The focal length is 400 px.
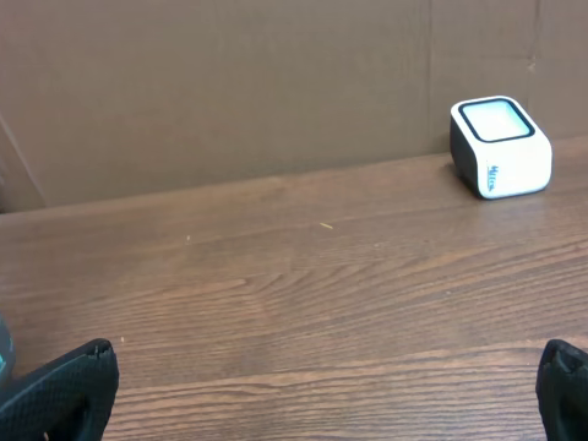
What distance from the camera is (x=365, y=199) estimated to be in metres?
0.520

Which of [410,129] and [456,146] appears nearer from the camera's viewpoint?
[456,146]

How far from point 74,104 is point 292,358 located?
0.528 meters

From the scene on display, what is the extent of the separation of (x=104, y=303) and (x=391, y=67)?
0.468m

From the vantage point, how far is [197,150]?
25.01 inches

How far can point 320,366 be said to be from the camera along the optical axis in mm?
300

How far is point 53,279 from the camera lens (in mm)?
475

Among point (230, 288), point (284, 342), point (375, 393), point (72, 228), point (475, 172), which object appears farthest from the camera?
point (72, 228)

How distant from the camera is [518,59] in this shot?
541mm

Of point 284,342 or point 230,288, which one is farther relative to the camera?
point 230,288

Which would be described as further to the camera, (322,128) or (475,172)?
(322,128)

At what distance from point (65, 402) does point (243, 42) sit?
552 mm

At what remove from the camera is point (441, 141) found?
0.606 metres

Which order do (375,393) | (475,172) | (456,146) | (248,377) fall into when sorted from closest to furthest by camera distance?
(375,393)
(248,377)
(475,172)
(456,146)

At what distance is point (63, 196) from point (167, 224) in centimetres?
26.6

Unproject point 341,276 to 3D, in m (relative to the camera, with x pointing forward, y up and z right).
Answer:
(0.391, -0.055, 0.047)

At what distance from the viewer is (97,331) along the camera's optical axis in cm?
38.3

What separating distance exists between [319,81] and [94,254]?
0.378 meters

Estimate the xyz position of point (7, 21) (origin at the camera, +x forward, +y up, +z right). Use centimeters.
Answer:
(56.7, 27.1, -38.8)

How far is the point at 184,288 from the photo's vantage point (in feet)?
1.372

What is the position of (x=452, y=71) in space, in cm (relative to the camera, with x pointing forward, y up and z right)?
(55.3, 21.3, 22.7)

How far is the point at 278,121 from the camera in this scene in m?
0.604

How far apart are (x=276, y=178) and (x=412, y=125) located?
0.224 meters
